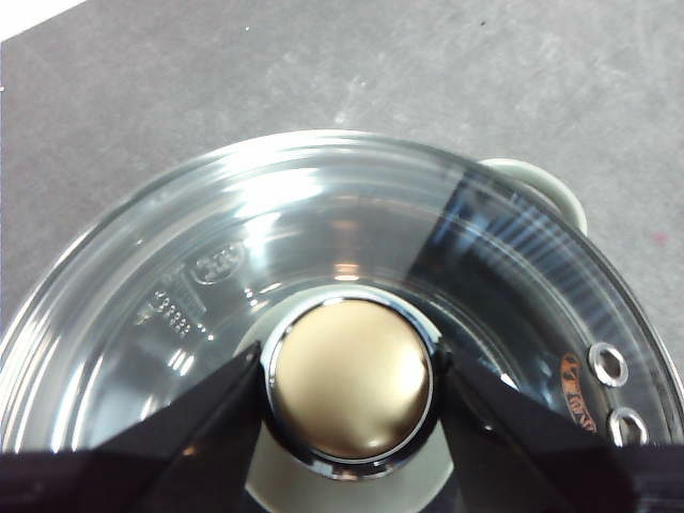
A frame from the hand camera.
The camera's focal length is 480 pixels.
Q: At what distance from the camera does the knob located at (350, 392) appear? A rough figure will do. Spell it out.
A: one hundred five millimetres
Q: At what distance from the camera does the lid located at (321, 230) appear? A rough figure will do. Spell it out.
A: two hundred thirty-five millimetres
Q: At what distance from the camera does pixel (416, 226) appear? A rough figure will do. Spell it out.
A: two hundred thirty-seven millimetres
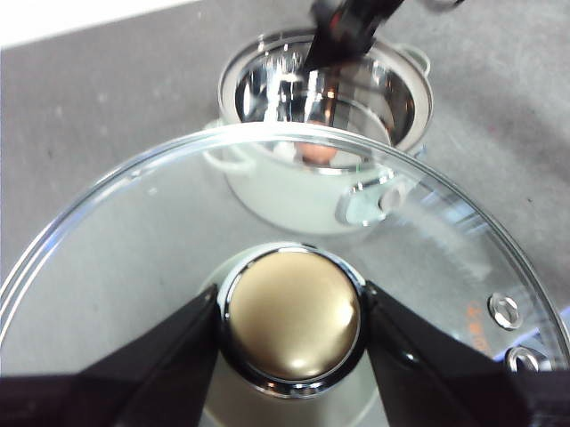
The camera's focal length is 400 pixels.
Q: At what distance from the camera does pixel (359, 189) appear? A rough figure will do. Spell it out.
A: four hundred nineteen millimetres
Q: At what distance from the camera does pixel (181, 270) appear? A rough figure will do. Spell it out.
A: four hundred seventy millimetres
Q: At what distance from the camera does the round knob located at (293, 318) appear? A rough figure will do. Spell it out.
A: one hundred five millimetres
